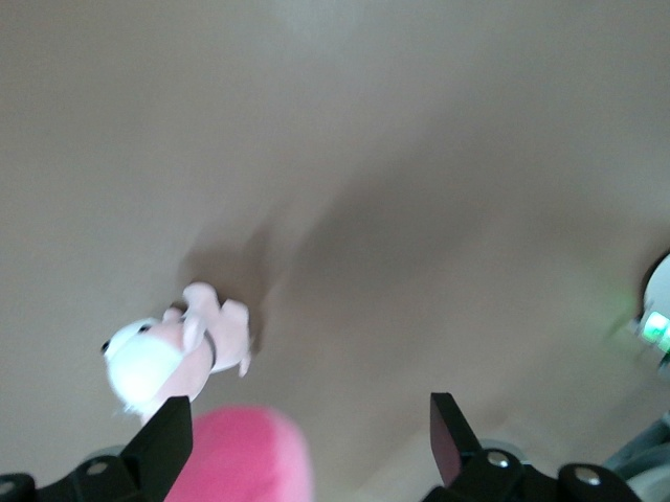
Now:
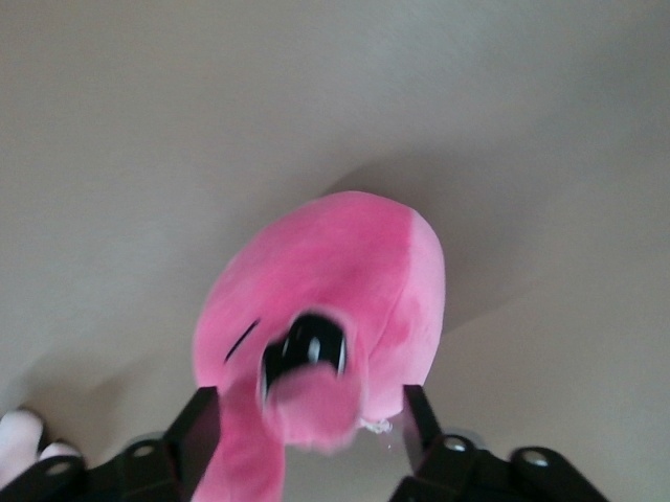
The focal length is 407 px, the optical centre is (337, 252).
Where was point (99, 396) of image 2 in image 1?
[252, 247]
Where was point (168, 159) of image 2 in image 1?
[267, 22]
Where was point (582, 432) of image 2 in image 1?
[600, 133]
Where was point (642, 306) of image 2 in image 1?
[612, 18]
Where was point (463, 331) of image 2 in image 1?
[501, 83]
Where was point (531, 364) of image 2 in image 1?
[553, 92]
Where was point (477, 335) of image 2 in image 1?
[512, 82]
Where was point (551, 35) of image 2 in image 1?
out of view
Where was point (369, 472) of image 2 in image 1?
[466, 229]
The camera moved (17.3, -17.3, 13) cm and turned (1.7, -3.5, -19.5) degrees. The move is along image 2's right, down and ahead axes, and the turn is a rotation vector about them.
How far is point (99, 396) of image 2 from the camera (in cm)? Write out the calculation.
Same point in image 1: (252, 247)
Lens distortion: small
With the camera's turn undone = (252, 247) rotated by (-1.7, 3.5, 19.5) degrees = (282, 235)
Parallax in x = 282 - 99 = 183 px
Pixels from centre = 282 - 337 = -55 px
Depth = (focal length * move right - pixels from centre * move ahead) / parallax = (407 * 17.3 - (-55) * 13) / 183 = (7041.1 - (-715)) / 183 = 7756.1 / 183 = 42.4 cm
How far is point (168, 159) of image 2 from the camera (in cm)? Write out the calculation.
Same point in image 1: (267, 22)
Lens distortion: small
With the camera's turn undone = (267, 22) rotated by (-1.7, 3.5, 19.5) degrees = (370, 32)
Parallax in x = 370 - 168 = 202 px
Pixels from centre = 370 - 337 = 33 px
Depth = (focal length * move right - pixels from centre * move ahead) / parallax = (407 * 17.3 - 33 * 13) / 202 = (7041.1 - 429) / 202 = 6612.1 / 202 = 32.7 cm
